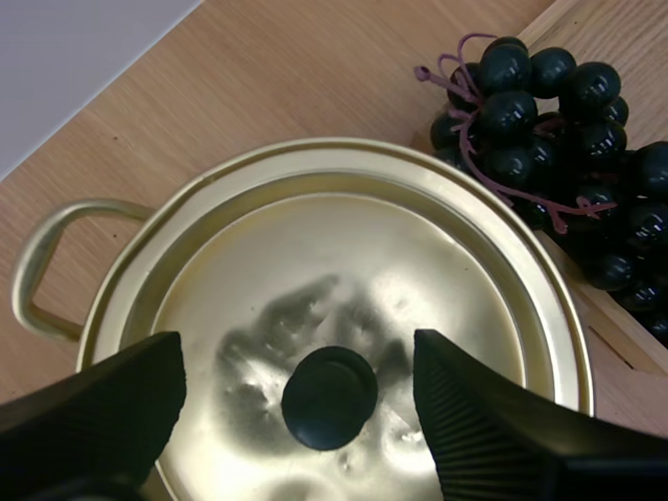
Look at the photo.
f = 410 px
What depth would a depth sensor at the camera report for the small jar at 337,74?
There isn't a small jar in this view.

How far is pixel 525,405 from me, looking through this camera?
About 2.7 in

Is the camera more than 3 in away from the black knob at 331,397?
Yep

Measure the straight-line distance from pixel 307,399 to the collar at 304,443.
The camera can't see the collar from here.

